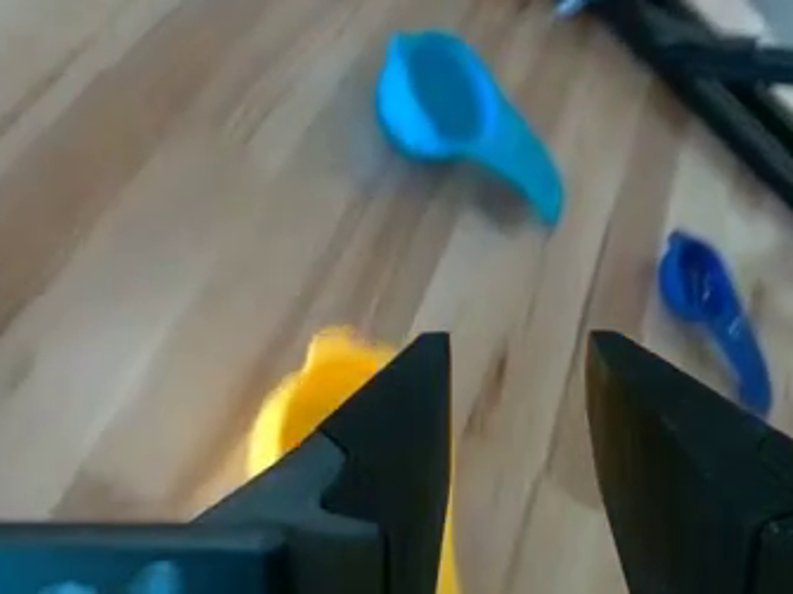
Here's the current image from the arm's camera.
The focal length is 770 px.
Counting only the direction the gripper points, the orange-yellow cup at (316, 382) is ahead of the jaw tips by 15 centimetres.
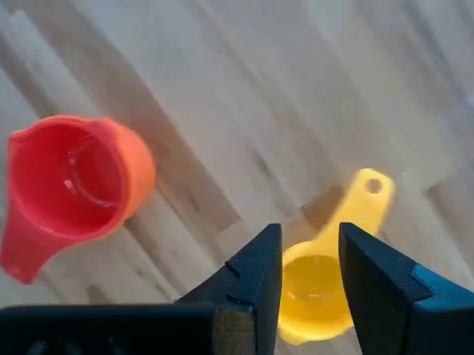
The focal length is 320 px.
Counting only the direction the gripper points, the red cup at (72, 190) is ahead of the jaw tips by 14 centimetres.
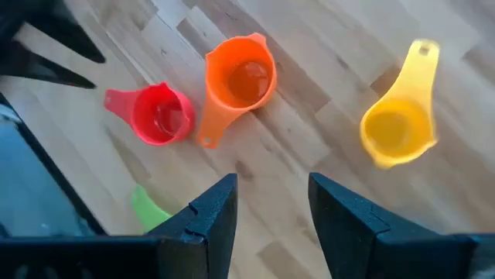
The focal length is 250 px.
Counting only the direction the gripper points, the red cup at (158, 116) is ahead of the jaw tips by 27 centimetres.
